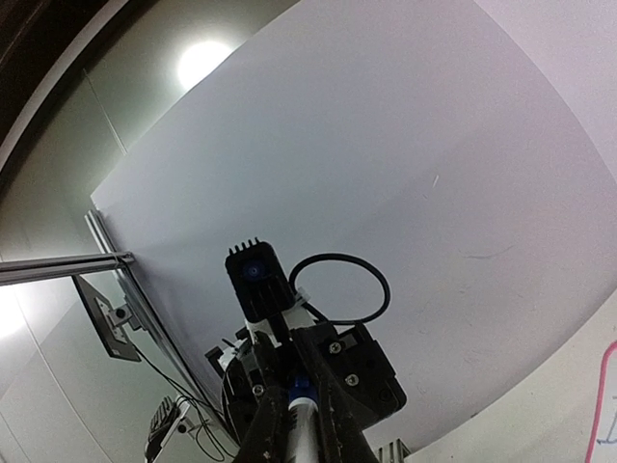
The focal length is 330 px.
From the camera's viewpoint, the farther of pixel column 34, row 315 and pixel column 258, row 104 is pixel column 34, row 315.
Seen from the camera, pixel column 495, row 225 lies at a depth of 581 mm.
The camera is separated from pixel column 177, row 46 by 1095 mm.
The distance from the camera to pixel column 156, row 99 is 1106 mm.
